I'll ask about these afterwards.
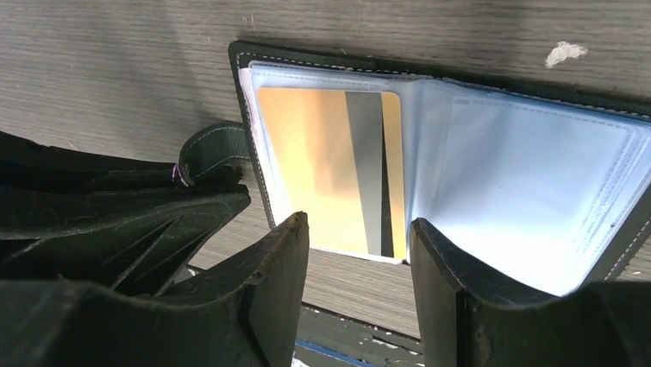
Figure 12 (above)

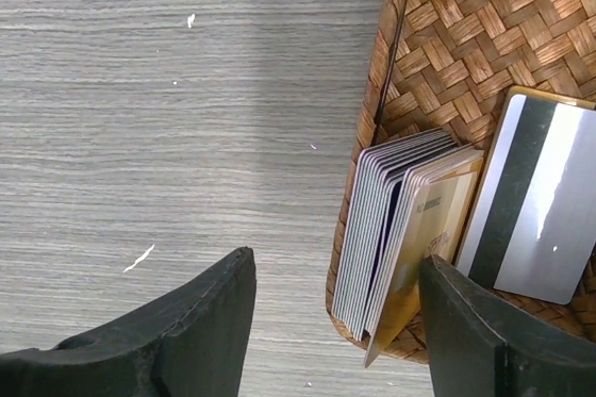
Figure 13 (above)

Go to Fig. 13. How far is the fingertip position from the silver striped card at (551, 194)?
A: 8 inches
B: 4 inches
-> B: 4 inches
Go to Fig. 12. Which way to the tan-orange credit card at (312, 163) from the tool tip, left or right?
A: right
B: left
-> B: left
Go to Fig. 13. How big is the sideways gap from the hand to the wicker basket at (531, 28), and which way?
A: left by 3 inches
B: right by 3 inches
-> B: right by 3 inches
